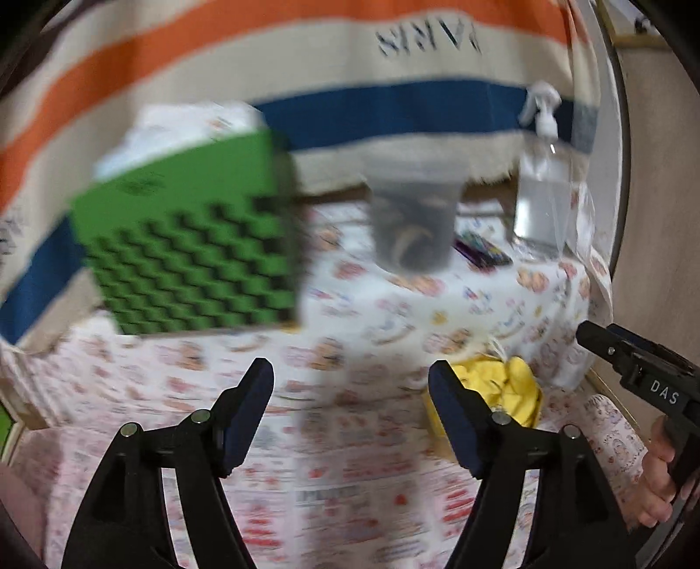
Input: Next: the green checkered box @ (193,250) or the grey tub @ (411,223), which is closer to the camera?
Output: The green checkered box.
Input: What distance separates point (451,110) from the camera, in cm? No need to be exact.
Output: 21 centimeters.
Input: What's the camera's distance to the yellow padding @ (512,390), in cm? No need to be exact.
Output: 24 centimeters.
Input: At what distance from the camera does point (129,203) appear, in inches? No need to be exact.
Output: 5 inches.
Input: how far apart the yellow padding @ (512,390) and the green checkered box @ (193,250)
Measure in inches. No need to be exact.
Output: 13 inches.
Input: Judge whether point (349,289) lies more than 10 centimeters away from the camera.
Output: Yes.
